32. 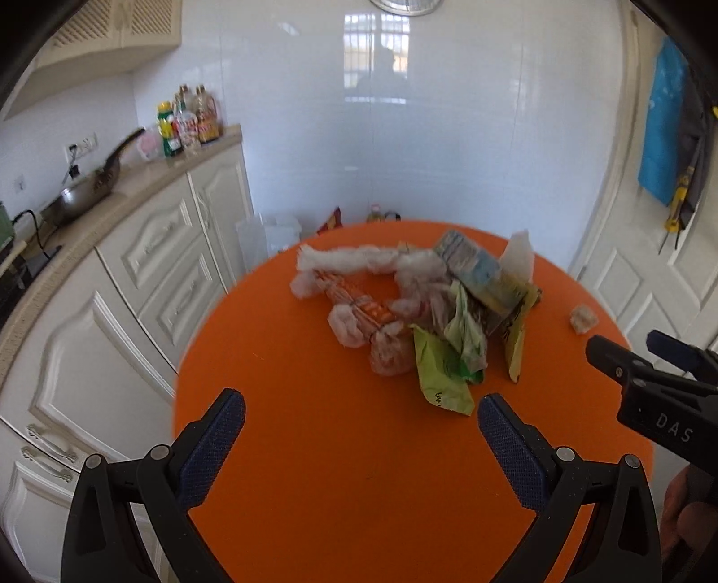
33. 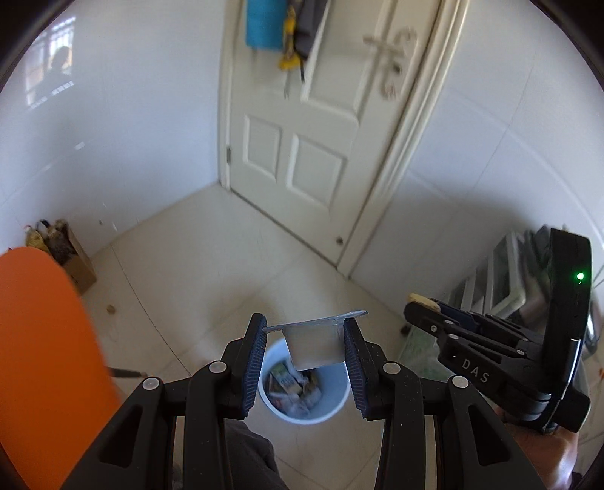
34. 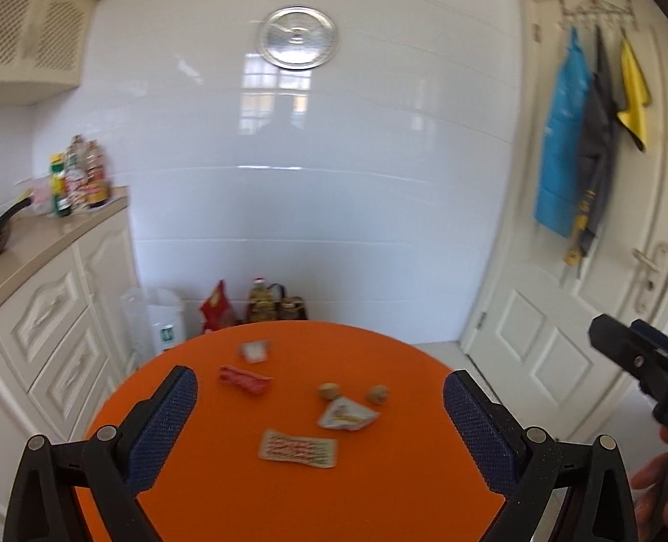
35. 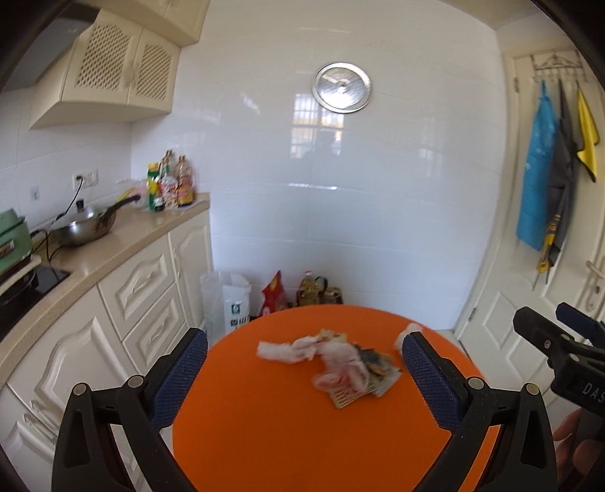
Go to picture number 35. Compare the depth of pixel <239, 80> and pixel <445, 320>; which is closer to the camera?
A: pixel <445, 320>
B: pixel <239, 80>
B

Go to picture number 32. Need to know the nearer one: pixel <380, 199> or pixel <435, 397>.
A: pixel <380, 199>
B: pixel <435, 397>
B

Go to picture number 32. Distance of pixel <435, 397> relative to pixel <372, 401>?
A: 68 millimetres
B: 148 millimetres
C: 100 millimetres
A

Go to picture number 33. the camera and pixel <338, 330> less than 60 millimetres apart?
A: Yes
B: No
B

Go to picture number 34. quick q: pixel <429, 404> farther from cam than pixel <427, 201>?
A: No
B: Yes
A

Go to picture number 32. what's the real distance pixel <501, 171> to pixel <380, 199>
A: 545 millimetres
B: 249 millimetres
A

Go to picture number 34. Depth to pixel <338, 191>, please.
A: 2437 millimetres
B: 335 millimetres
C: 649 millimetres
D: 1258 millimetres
D

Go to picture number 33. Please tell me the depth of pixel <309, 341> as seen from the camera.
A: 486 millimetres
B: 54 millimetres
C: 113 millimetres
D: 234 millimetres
C

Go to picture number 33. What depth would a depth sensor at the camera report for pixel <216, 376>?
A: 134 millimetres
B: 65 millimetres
B

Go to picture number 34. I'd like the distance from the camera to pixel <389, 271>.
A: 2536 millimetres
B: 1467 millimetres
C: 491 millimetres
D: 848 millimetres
B

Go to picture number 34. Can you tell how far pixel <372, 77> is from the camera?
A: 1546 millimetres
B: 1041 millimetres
B

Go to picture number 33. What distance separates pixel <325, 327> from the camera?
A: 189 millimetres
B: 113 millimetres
B

